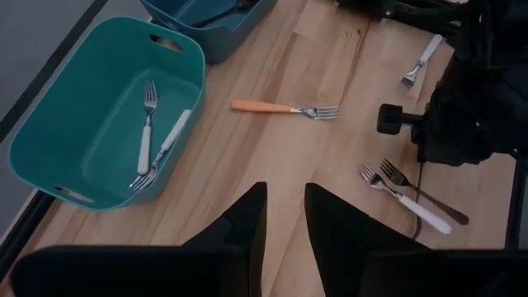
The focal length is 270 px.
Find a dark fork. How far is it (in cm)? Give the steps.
Pixel: (389, 169)
Edge pixels: (381, 165), (466, 224)
Size in pixels = √((466 - 381)² + (224 - 165)²) = 103 px
Actual size ≈ 17.0 cm
Depth = focal length · actual size / size in pixels = 270 · 17.0 / 103 = 44.6 cm
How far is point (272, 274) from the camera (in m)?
0.420
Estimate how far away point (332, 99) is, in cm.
51.1
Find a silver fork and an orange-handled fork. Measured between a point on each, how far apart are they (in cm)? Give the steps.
Silver fork: at (371, 176), depth ≈ 46.8 cm
Orange-handled fork: at (328, 112), depth ≈ 50.2 cm
Offset across the image ≈ 13.6 cm
Depth offset = 50.2 - 46.8 = 3.4 cm
Distance = √(offset across the image² + depth offset²) = √(13.6² + 3.4²) = 14.0 cm
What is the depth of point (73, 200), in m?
0.326
